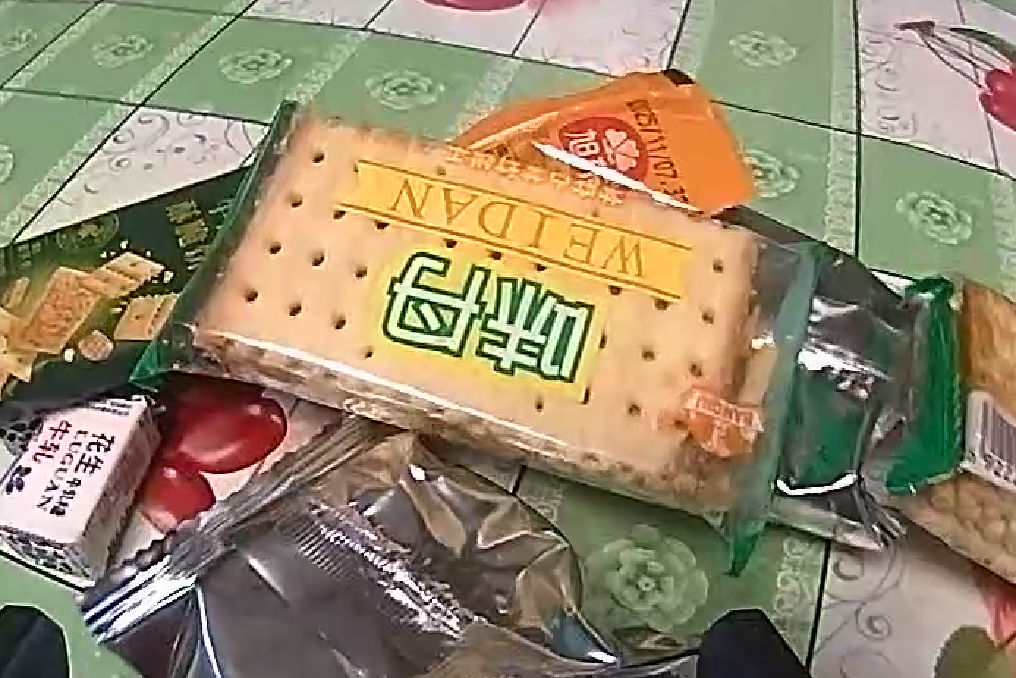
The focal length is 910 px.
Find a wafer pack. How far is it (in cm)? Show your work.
Position in the image: (569, 323)
Edges: (224, 237), (783, 400)
Apparent span = sqrt((783 - 224)^2 + (400 - 237)^2) = 582 px
True span ≈ 9.4 cm
Depth = focal length * true span / apparent span = 910 * 9.4 / 582 = 14.7 cm
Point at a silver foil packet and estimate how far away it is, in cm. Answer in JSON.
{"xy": [373, 615], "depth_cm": 12.5}
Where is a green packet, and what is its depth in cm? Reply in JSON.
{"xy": [40, 323], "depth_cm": 16.6}
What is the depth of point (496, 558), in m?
0.132
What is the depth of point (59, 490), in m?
0.153
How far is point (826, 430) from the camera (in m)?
0.142
